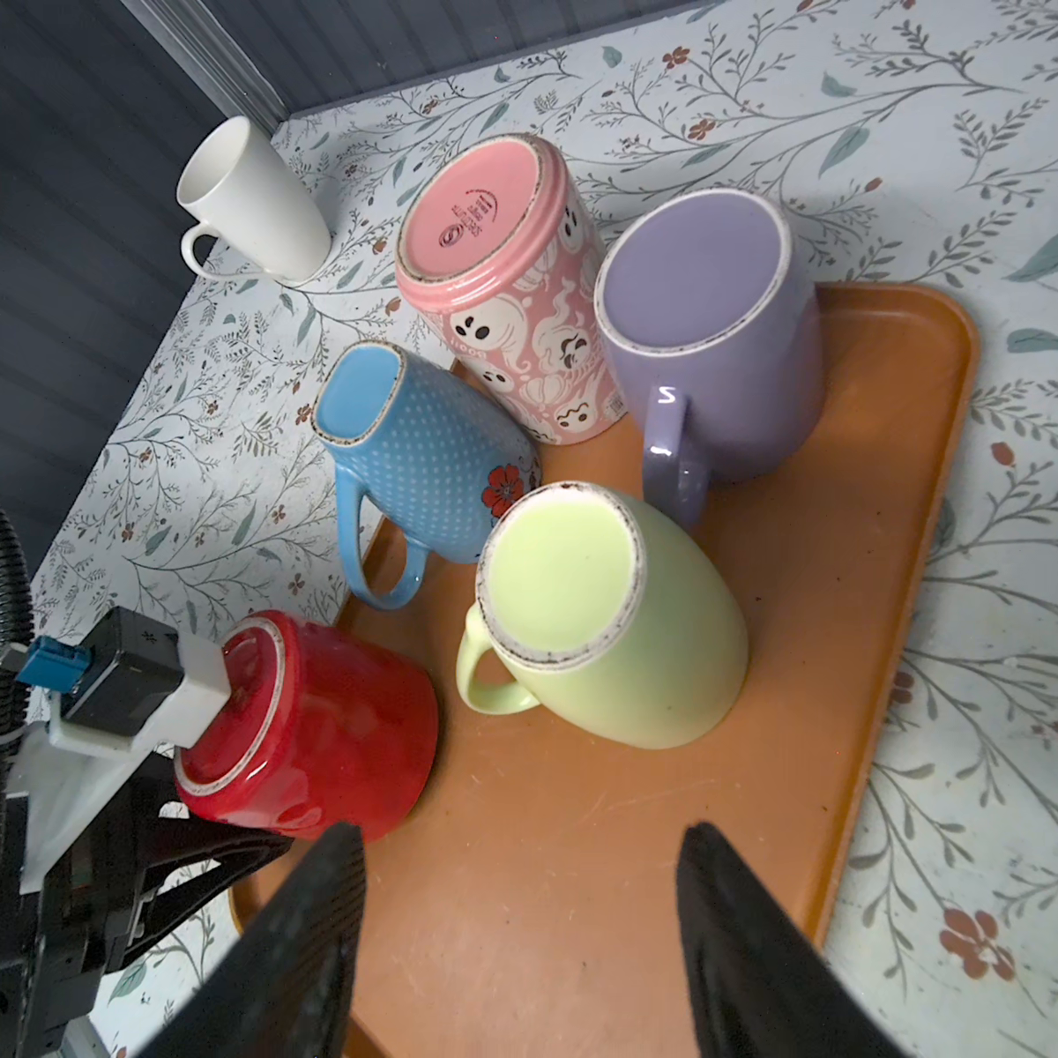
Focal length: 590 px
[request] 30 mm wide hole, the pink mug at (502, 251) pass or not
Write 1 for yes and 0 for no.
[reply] 0
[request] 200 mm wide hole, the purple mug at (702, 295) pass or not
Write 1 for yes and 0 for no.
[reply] 1
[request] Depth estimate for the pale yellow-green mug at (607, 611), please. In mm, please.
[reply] Roughly 172 mm.
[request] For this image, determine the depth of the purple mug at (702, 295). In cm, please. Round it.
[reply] It's about 22 cm away.
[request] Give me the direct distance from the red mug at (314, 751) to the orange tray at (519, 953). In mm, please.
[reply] Roughly 116 mm in a straight line.
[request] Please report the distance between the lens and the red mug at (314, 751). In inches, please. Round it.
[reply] Estimated at 9 in.
